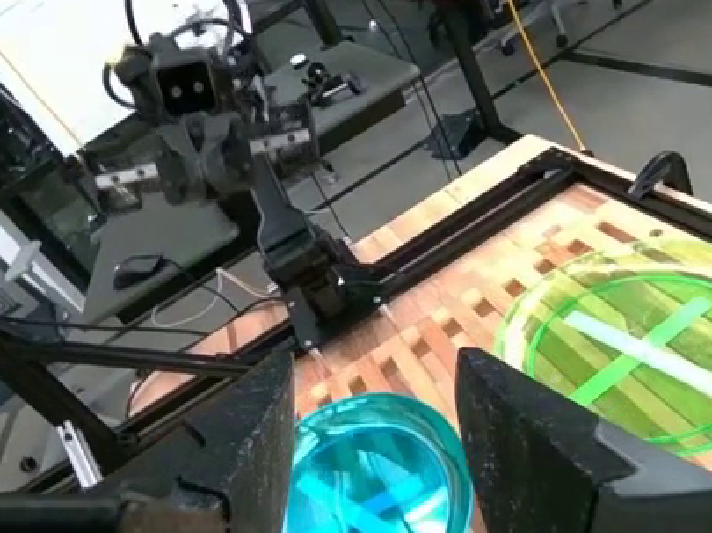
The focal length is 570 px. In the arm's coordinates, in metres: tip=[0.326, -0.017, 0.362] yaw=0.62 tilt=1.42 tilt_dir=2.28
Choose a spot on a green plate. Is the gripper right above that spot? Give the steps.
Green plate: at (665, 329)
Going straight down, the gripper lands: below the picture
Error right in the picture: about 0.106 m
Error up in the picture: about 0.183 m
Picture right, in the arm's axes = (cos(yaw), sin(yaw)) = (cos(0.62), sin(0.62)) = (0.814, 0.581)
Picture up, in the arm's axes = (-sin(yaw), cos(yaw)) = (-0.581, 0.814)
Move = error right * picture right + error up * picture up = 0.106 * (0.814, 0.581) + 0.183 * (-0.581, 0.814) = (-0.020, 0.211) m
New position = tip + move = (0.326, -0.017) + (-0.020, 0.211) = (0.306, 0.194) m
Distance to move = sqrt((-0.020)^2 + 0.211^2) = 0.212 m
Lined up (within 0.02 m)? 0.212 >= 0.02, so no
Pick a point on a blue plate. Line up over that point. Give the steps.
Blue plate: at (378, 496)
Going straight down, the gripper lands: below the picture
Error right in the picture: about -0.082 m
Error up in the picture: about 0.143 m
Picture right, in the arm's axes = (cos(yaw), sin(yaw)) = (cos(0.62), sin(0.62)) = (0.814, 0.581)
Picture up, in the arm's axes = (-sin(yaw), cos(yaw)) = (-0.581, 0.814)
Move = error right * picture right + error up * picture up = -0.082 * (0.814, 0.581) + 0.143 * (-0.581, 0.814) = (-0.150, 0.069) m
New position = tip + move = (0.326, -0.017) + (-0.150, 0.069) = (0.176, 0.052) m
Distance to move = sqrt((-0.150)^2 + 0.069^2) = 0.165 m
Lined up before the move (within 0.02 m)? 0.165 >= 0.02, so no
